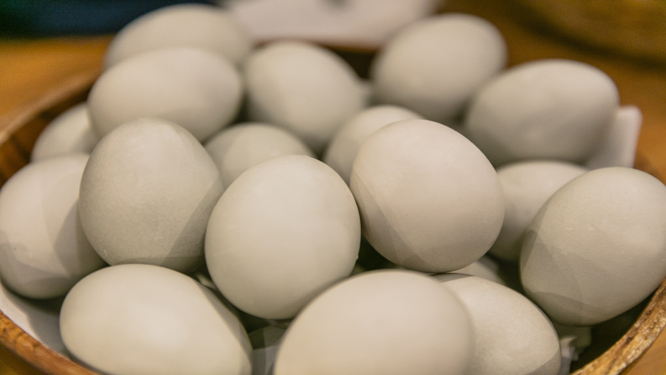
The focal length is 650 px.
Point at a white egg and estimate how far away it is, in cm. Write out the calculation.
Location: (282, 236)
Endpoints: (232, 301), (333, 171)
Apparent size = √((333 - 232)² + (301 - 171)²) = 165 px
Actual size ≈ 4.8 cm
Depth = focal length × actual size / apparent size = 650 × 4.8 / 165 = 18.9 cm
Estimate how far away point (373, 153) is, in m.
0.20
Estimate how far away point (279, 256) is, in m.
0.18
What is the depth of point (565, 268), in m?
0.21
